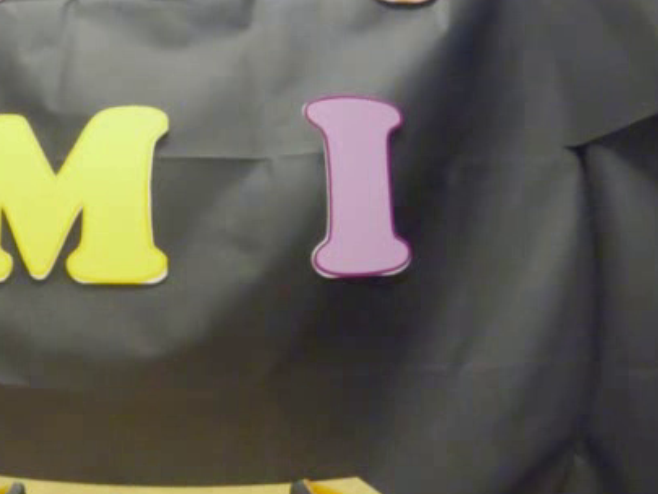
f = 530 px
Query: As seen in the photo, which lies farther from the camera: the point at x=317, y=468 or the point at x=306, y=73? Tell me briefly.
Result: The point at x=306, y=73 lies farther out.
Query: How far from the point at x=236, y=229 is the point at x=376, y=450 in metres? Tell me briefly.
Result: About 0.445 metres.
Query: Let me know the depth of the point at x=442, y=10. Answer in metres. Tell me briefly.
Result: 0.968 metres or so.
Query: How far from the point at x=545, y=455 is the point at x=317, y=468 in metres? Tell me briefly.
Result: Best guess: 0.398 metres.
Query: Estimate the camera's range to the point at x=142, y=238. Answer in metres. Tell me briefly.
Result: That's 0.730 metres.
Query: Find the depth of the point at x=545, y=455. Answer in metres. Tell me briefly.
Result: The camera is 0.773 metres from the point at x=545, y=455.
